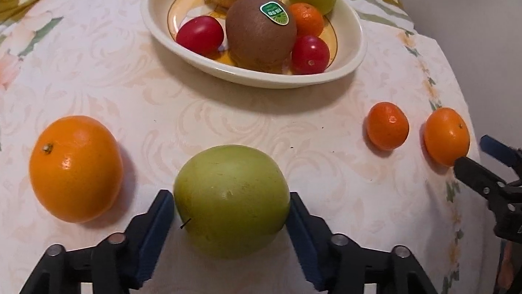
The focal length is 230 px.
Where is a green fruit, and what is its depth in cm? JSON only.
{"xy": [231, 195], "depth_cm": 8.8}
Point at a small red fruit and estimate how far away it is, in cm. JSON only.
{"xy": [201, 35], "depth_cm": 14.6}
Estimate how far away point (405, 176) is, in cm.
14.7
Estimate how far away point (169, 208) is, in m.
0.10
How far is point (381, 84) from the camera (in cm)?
18.5
